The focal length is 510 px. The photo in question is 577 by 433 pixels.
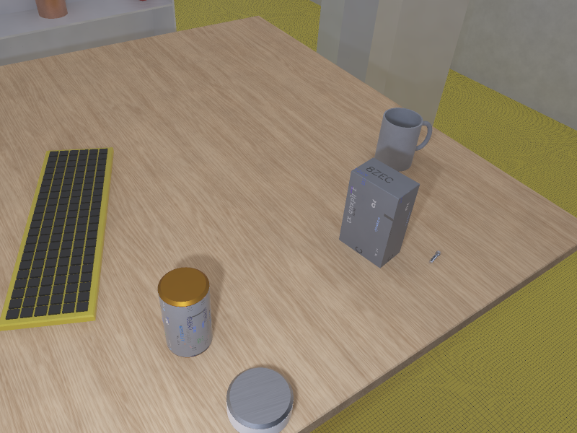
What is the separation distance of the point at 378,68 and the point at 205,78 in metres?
1.10

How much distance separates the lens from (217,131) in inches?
45.16

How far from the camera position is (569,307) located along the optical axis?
6.525 feet

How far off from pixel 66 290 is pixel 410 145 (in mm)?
691

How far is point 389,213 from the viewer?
789mm

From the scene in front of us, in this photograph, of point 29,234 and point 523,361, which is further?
point 523,361

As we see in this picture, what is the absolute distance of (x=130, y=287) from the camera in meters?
0.80

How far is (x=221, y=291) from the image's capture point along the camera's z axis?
807 mm

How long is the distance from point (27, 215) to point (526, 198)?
3.144 feet

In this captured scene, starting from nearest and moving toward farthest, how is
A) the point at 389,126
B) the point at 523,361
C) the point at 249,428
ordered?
the point at 249,428 → the point at 389,126 → the point at 523,361

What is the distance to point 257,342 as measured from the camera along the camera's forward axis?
2.433ft

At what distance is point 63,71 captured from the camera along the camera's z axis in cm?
130.9

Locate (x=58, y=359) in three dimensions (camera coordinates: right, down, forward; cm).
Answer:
(-31.6, 19.6, 70.2)

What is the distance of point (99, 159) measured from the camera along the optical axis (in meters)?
1.02

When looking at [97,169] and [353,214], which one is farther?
[97,169]

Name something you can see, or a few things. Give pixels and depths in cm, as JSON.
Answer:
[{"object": "box", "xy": [377, 211], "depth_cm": 80.7}, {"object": "mug", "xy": [400, 139], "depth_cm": 102.4}, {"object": "can", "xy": [186, 311], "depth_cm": 64.3}, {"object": "keyboard", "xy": [62, 242], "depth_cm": 84.1}]

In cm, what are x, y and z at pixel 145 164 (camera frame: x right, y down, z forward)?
(-29.3, -10.7, 104.1)

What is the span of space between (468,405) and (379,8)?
153.8cm
